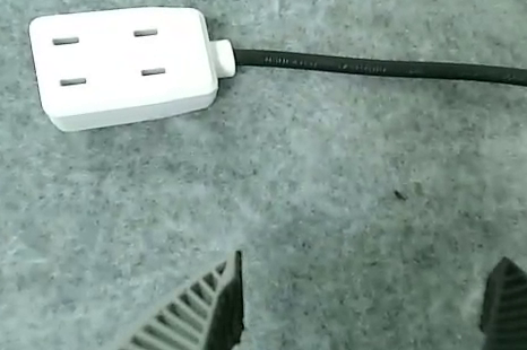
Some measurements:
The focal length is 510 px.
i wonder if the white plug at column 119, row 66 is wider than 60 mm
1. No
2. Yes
1. No
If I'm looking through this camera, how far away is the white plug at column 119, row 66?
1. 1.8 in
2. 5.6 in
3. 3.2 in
2. 5.6 in
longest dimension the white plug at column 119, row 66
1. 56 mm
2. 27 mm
1. 56 mm
